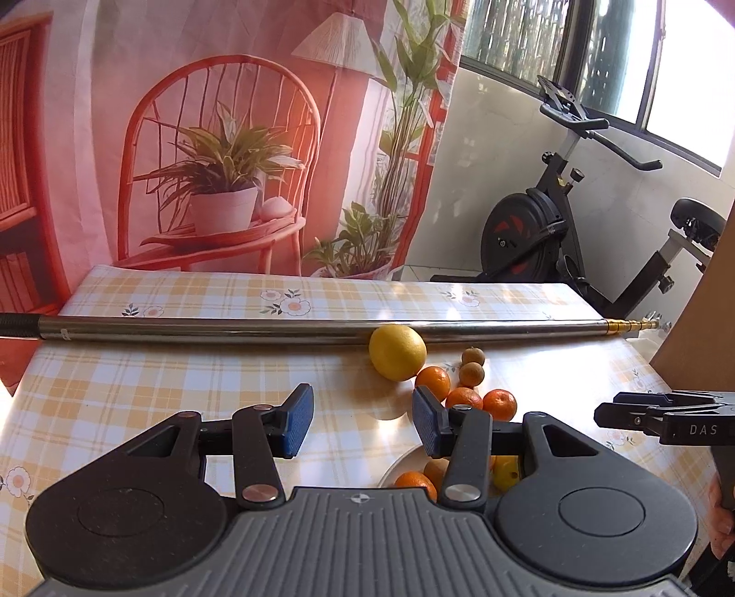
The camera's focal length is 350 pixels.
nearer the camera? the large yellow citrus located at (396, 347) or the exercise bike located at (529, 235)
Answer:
large yellow citrus
